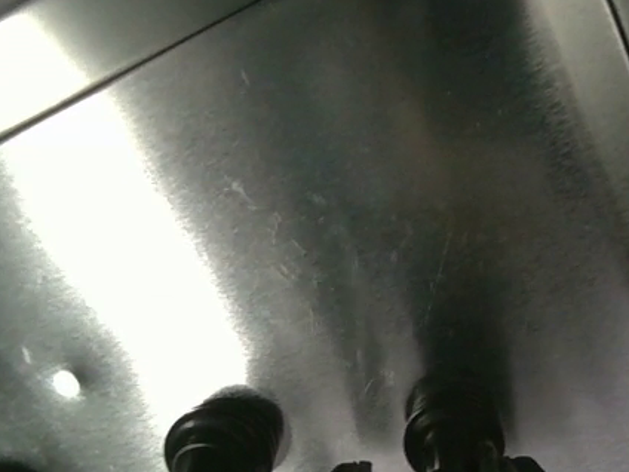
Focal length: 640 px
Q: Let me know the depth of the point at (82, 205). [centimeters]
A: 10.5 cm
Q: Which object lies further away from the lens, the point at (224, 318) or the point at (626, 27)?
A: the point at (224, 318)
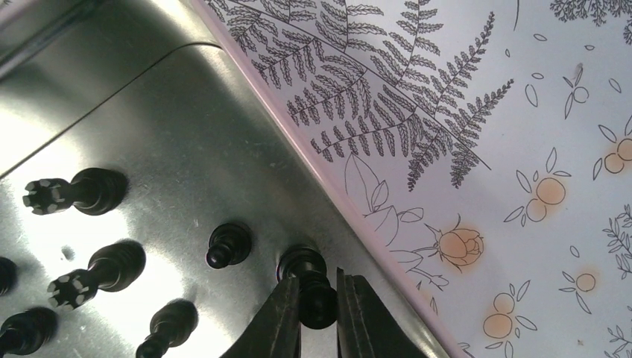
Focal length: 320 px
Q: Let me know the depth of the point at (523, 92). [centimeters]
A: 13.1 cm
